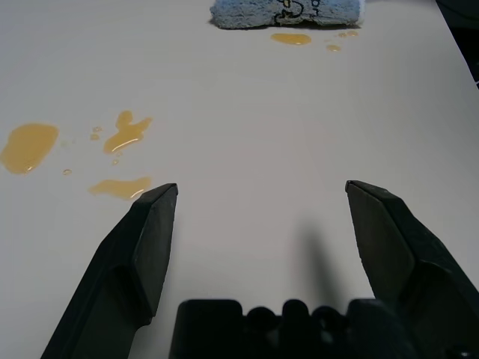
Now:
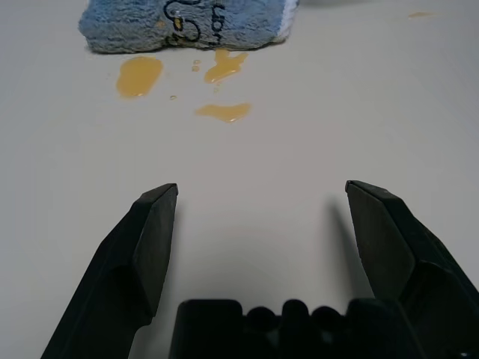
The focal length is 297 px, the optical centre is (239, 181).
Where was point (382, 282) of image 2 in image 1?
on the gripper
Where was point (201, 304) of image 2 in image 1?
on the gripper
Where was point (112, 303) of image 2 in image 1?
on the gripper
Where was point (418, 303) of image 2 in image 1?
on the gripper
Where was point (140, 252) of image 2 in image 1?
on the gripper
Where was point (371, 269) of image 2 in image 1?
on the gripper
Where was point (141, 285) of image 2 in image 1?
on the gripper
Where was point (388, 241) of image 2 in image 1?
on the gripper
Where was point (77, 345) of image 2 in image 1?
on the gripper
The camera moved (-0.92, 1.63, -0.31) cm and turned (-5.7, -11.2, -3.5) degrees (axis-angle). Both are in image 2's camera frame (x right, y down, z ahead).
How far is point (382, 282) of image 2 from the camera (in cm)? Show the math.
In image 1: it moves with the camera, so can't triangulate
Estimated depth ~ 9.4 cm
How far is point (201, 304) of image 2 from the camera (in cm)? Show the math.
In image 1: it moves with the camera, so can't triangulate
Estimated depth ~ 6.7 cm
